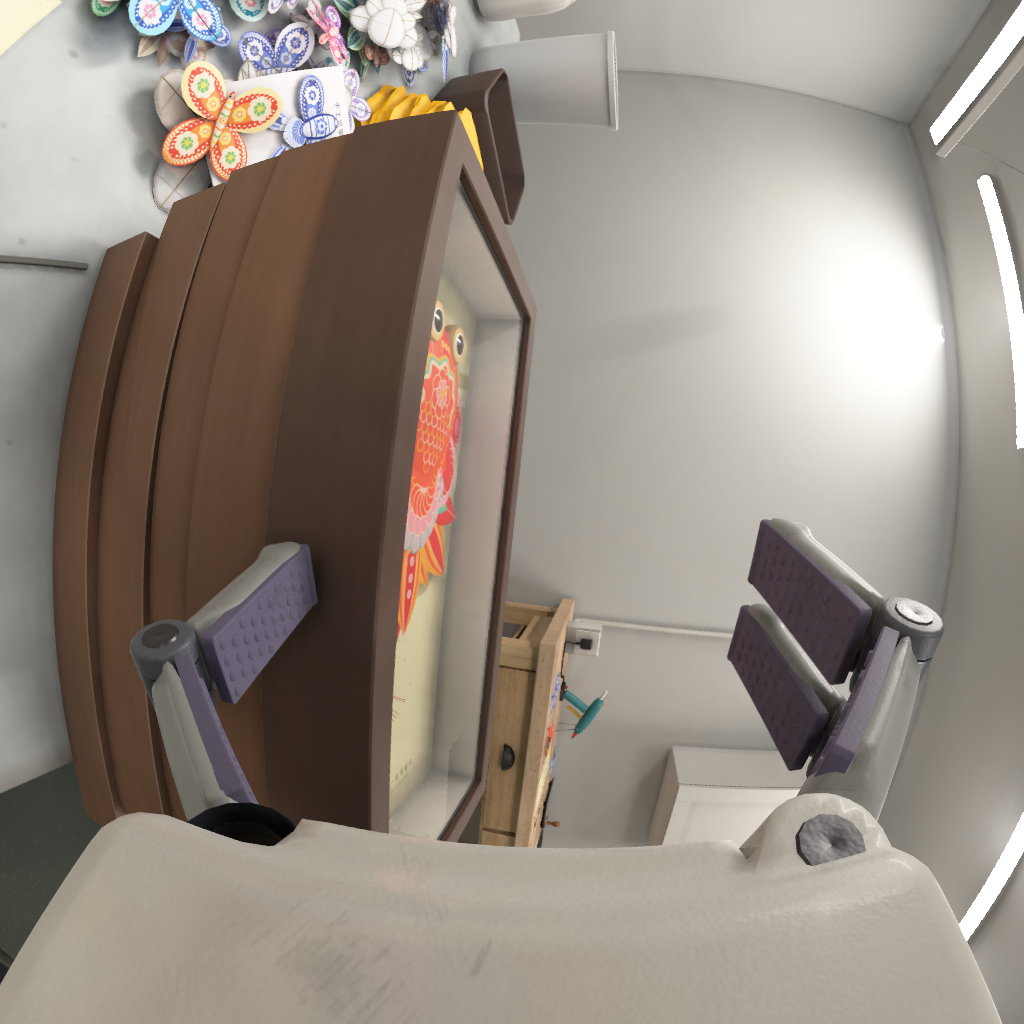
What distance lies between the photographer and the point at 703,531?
1.831 m

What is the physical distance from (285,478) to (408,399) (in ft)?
0.146

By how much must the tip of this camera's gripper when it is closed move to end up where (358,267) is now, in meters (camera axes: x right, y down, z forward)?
(-0.052, -0.096, 0.007)

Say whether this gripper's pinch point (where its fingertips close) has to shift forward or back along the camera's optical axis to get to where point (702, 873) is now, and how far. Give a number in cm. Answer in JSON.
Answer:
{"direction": "back", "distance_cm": 9.5}

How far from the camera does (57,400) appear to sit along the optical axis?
0.173 m

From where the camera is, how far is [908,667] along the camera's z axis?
6.1 cm

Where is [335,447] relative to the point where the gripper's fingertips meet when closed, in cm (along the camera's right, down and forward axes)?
(-5.5, -3.8, 0.5)

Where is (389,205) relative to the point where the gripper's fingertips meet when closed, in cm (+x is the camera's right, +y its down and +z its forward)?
(-4.4, -11.9, 0.6)

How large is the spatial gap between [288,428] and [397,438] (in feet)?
0.122

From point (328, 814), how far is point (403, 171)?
0.214 meters

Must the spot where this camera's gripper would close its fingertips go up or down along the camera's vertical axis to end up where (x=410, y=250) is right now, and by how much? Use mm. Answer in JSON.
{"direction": "up", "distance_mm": 98}

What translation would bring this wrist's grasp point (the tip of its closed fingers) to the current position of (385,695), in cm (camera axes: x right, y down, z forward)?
(-4.3, 3.6, 1.0)

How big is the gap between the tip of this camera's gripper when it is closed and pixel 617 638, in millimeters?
1898

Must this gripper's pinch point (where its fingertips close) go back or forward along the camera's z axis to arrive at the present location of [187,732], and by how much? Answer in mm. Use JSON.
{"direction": "back", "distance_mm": 69}

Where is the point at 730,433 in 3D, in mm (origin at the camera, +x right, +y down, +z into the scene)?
(860, -309, 1796)

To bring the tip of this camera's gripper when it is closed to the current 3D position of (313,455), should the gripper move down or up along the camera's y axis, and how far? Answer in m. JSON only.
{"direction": "up", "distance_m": 0.036}

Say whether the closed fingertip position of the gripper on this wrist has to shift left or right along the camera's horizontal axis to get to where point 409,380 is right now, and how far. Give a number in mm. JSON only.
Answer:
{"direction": "left", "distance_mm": 34}

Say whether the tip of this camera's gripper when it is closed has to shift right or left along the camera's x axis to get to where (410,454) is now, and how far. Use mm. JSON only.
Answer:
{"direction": "left", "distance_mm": 34}

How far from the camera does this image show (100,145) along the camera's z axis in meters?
0.147

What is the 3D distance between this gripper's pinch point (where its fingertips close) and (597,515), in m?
1.818
